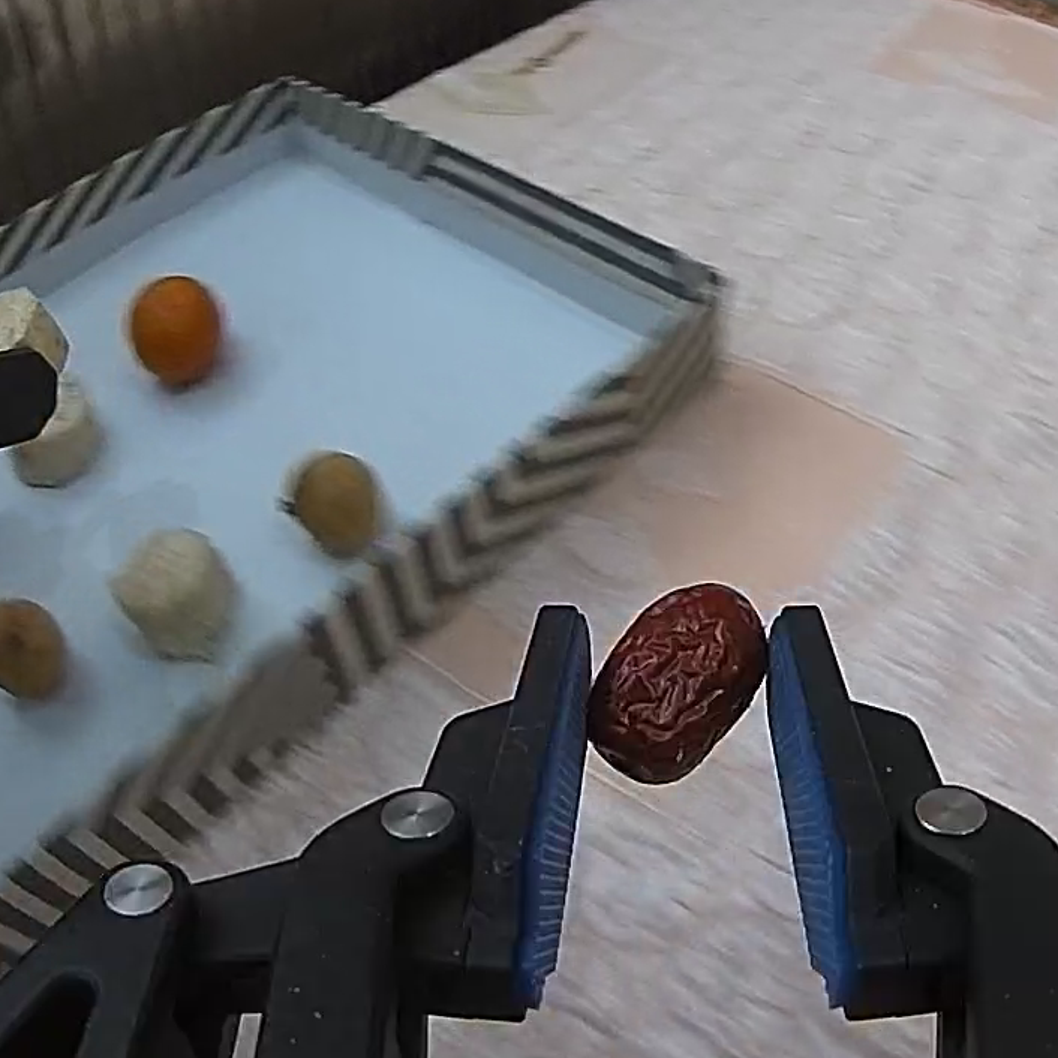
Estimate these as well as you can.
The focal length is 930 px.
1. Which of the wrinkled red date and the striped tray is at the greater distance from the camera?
the striped tray
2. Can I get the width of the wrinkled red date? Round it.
2 cm
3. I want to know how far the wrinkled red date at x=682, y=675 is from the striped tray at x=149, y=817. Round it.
13 cm
